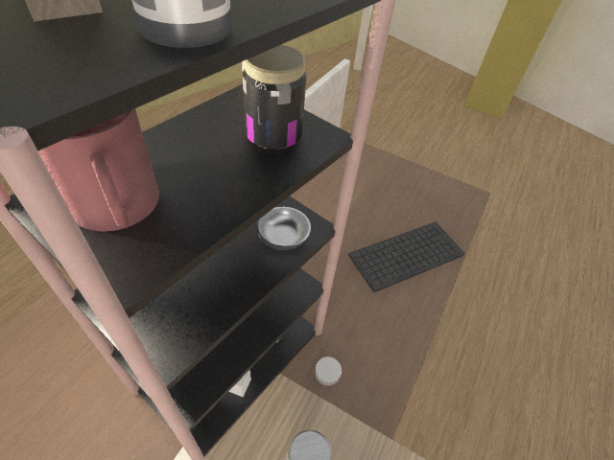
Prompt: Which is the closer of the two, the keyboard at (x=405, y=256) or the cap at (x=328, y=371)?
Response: The cap.

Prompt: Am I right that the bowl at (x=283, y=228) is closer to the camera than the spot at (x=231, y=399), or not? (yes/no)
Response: Yes.

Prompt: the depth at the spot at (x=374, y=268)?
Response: Around 103.1 cm.

